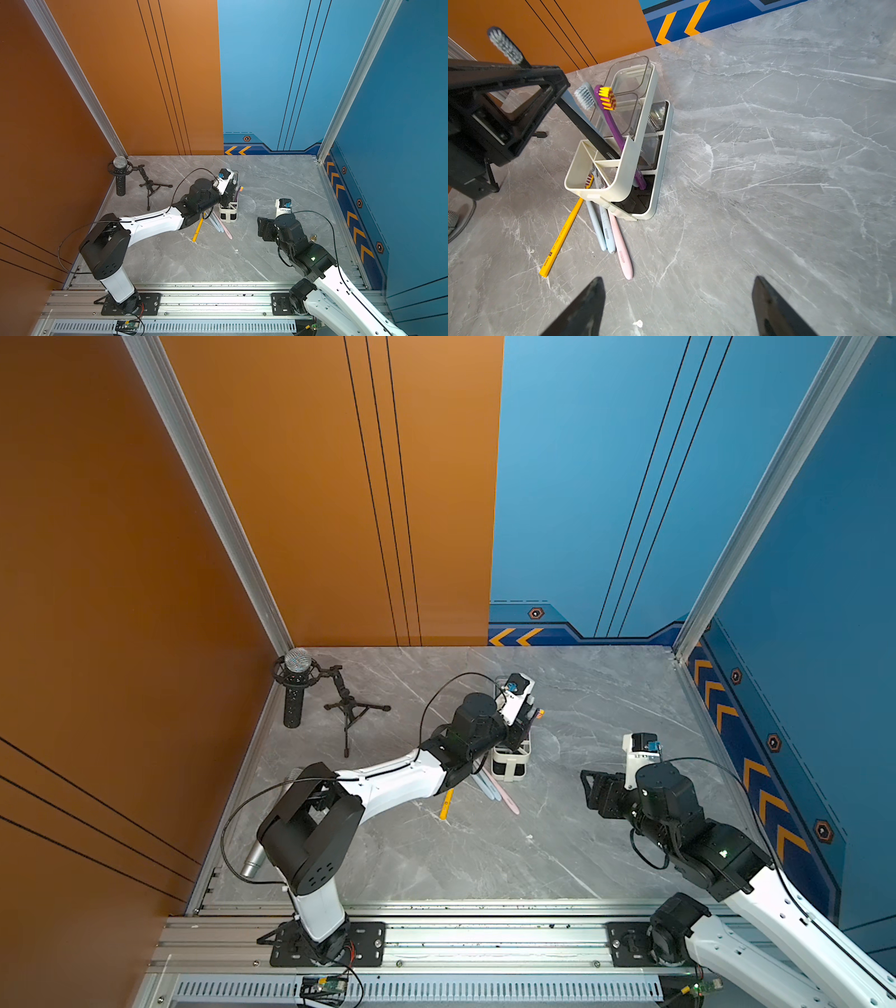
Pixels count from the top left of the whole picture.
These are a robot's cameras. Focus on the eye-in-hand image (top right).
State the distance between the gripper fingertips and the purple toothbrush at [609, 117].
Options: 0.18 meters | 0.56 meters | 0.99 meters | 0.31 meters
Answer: 0.18 meters
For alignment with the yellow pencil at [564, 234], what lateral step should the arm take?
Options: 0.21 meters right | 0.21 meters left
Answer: 0.21 meters left
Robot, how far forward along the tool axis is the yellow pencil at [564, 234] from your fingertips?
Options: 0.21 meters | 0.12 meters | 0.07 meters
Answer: 0.21 meters
